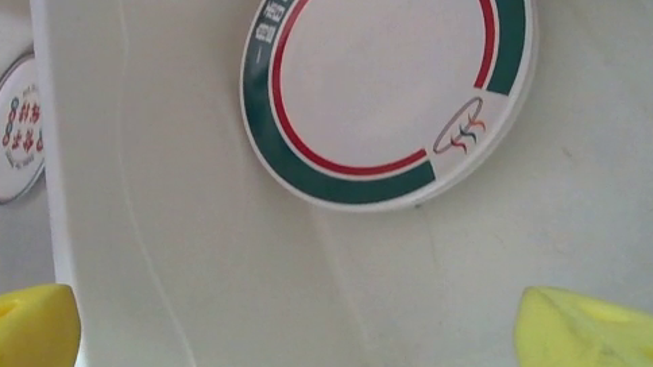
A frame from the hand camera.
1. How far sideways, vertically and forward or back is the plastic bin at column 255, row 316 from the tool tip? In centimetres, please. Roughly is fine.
left: 2 cm, down: 13 cm and forward: 12 cm
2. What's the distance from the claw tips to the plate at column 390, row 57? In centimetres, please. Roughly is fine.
23 cm
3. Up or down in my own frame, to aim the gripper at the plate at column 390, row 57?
down
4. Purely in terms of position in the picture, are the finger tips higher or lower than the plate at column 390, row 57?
lower
